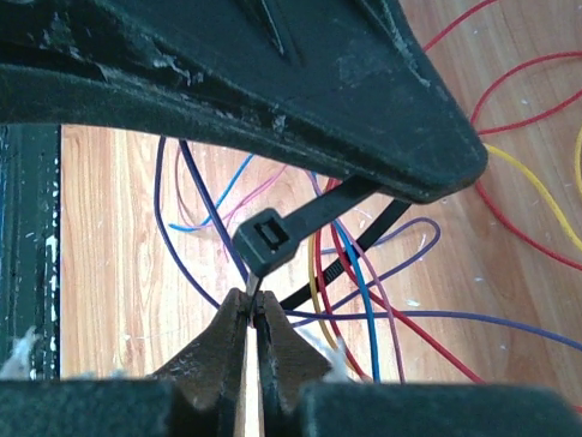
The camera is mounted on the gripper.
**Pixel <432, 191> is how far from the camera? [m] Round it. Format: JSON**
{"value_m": 0.08}

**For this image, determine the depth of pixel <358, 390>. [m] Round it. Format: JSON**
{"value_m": 0.03}

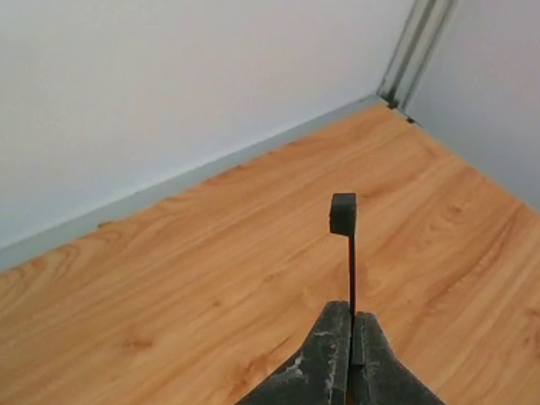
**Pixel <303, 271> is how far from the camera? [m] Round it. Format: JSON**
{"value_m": 0.41}

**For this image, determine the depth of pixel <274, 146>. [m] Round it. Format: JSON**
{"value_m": 0.52}

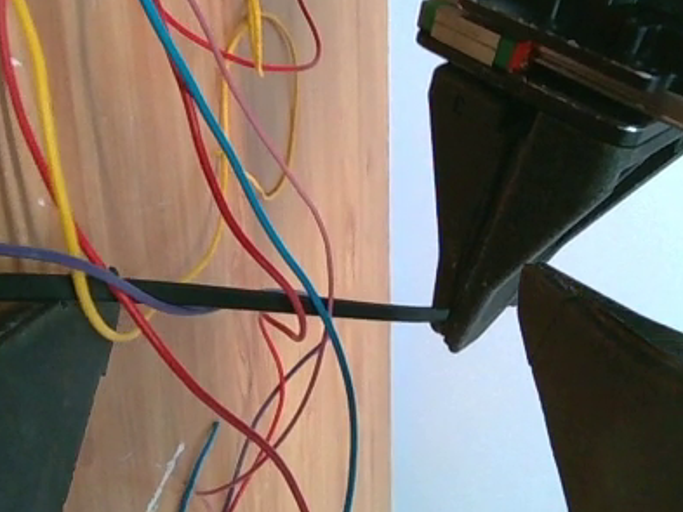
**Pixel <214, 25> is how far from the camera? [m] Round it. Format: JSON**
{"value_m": 0.22}

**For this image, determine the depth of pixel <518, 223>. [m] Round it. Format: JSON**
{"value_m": 0.16}

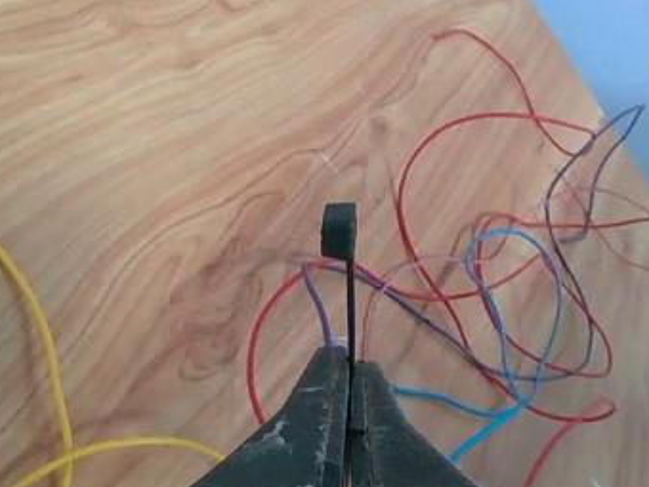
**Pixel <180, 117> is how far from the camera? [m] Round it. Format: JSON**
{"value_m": 0.24}

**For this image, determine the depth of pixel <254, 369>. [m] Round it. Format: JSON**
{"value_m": 0.22}

